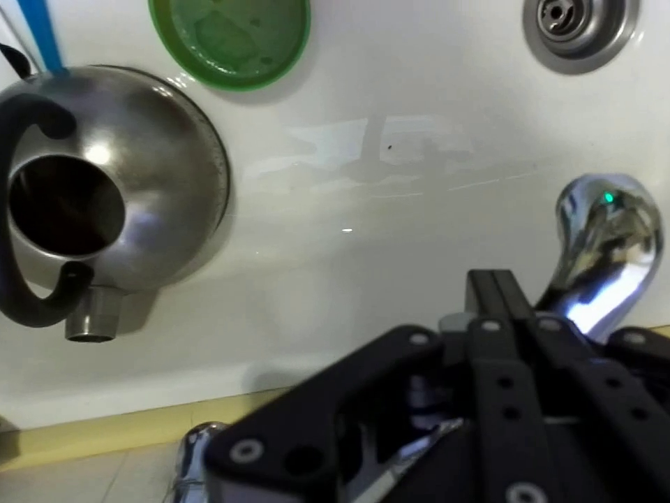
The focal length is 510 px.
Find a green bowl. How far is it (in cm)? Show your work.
Location: (234, 40)
Edge pixels: (165, 45), (305, 45)
Span in the image = 305 − 165 = 140 px
Real span ≈ 10.8 cm
Distance from the camera = focal length × real span / span in the image = 510 × 10.8 / 140 = 39.3 cm
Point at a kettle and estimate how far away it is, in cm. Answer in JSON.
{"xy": [94, 166], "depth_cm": 35.1}
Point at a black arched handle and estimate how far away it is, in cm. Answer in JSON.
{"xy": [23, 110], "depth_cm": 28.9}
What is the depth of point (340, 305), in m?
0.556
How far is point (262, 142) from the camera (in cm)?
48.2
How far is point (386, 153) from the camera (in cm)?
49.8
